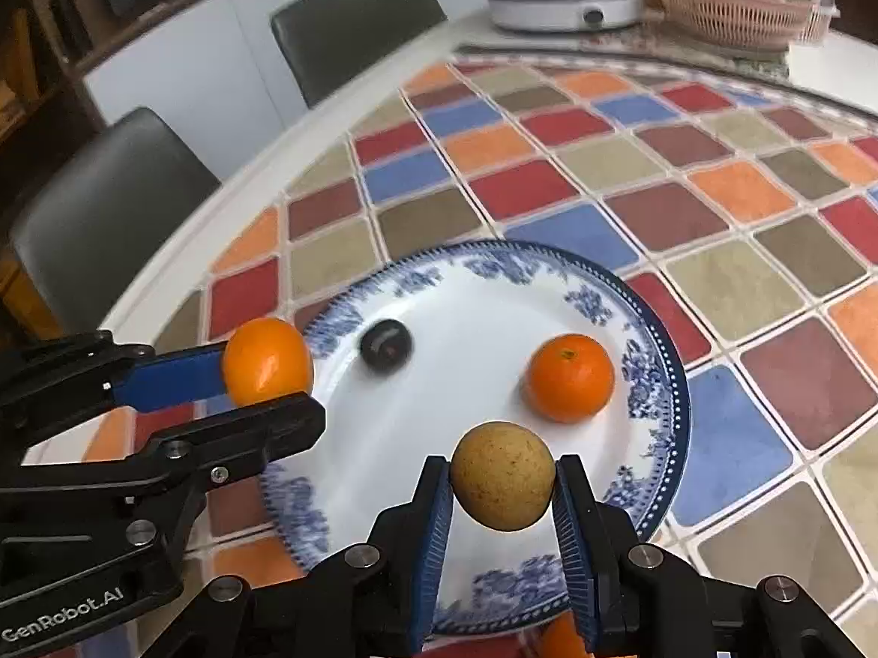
Input: How much is the width of the brown round fruit at [501, 470]? Tell me briefly.
Output: The brown round fruit at [501, 470]: about 2.6cm.
Input: Find the depth of the bigger orange at [268, 358]. Tell me briefly.
Output: 12.2cm.
Input: Give the depth of the brown round fruit at [501, 470] relative to the camera. Tell me briefly.
Output: Close to 10.7cm.
Input: Report the depth value at the blue-rimmed plate at [476, 307]. Tell me briefly.
Output: I'd estimate 26.2cm.
